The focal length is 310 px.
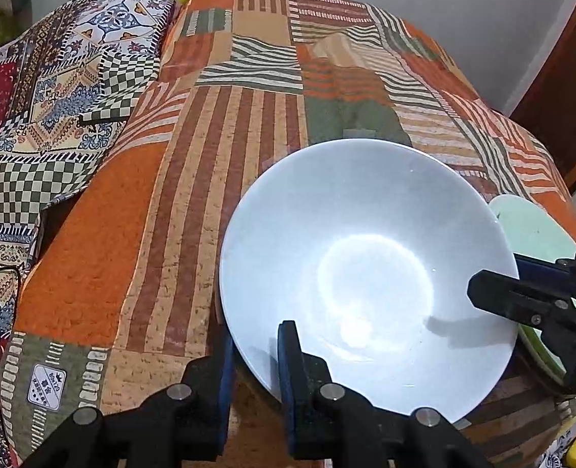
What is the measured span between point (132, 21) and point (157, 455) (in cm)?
68.7

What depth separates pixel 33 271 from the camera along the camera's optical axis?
18.5 centimetres

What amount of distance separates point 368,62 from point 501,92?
2.200 m

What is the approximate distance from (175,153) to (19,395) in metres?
0.221

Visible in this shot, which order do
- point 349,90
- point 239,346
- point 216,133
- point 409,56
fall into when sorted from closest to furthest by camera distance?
1. point 239,346
2. point 216,133
3. point 349,90
4. point 409,56

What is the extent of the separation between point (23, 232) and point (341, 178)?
1.335ft

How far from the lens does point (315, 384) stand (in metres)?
0.083

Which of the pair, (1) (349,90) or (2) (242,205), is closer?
(2) (242,205)

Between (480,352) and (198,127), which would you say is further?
(198,127)

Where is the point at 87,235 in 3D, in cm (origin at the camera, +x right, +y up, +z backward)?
(-15.2, 0.1, -20.2)

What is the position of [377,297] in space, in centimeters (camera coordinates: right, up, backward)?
(5.1, -3.5, -16.8)

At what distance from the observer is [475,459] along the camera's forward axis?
4.8 centimetres

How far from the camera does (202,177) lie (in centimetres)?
23.4

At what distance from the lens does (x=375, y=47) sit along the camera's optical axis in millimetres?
534

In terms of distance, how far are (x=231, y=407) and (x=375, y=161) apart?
15.5 cm

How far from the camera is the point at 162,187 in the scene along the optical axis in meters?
0.225

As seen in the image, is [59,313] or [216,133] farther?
[216,133]

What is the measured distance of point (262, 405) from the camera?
0.481 ft

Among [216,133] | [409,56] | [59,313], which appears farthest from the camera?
[409,56]

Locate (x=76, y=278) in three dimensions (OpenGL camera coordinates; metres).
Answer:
(-0.147, -0.029, -0.179)

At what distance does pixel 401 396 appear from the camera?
0.414ft

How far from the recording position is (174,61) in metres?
0.429

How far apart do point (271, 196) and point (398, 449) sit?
120 millimetres
